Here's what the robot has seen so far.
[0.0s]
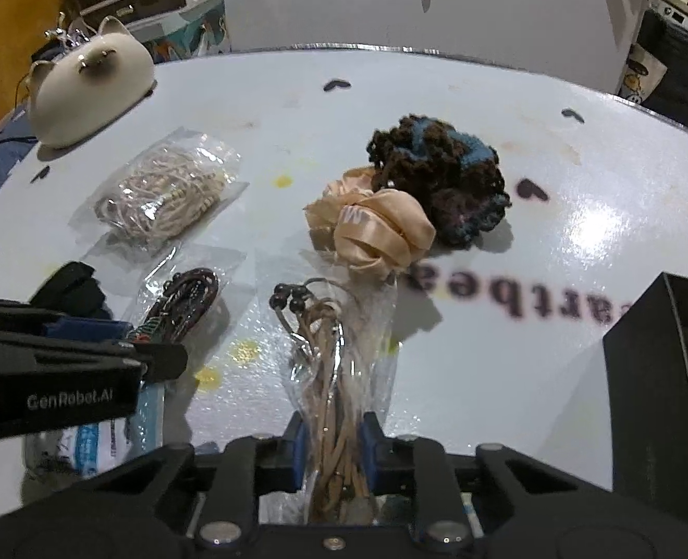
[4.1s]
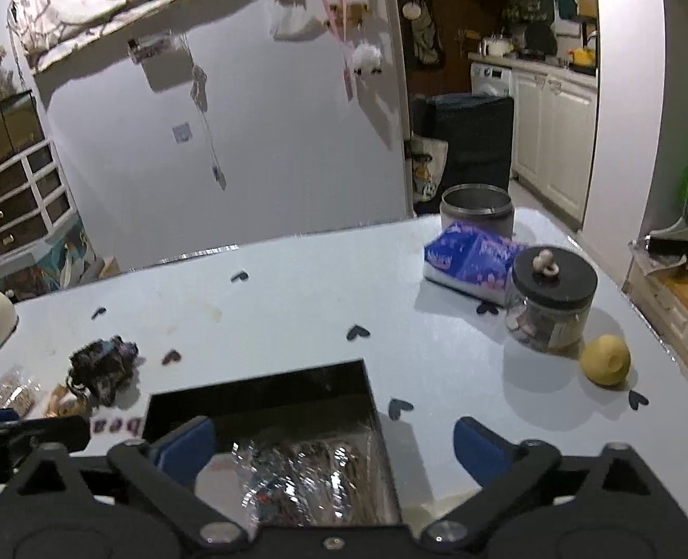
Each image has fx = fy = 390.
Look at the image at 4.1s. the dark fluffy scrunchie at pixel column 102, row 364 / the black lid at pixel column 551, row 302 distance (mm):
503
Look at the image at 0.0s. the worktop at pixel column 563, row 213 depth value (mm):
262
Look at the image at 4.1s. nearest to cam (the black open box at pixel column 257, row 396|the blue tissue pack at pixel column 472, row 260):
black open box
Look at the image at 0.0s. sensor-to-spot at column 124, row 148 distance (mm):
347
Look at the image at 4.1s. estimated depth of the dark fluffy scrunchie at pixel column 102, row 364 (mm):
392
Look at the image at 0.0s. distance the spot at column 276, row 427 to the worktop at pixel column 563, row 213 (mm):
252
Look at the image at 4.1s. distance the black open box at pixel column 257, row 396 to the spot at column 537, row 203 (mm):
2465
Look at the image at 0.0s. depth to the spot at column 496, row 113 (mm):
343
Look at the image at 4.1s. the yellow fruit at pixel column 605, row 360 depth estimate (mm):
318
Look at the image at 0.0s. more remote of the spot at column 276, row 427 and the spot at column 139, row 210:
spot at column 139, row 210
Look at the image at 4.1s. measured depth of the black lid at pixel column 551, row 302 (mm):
346
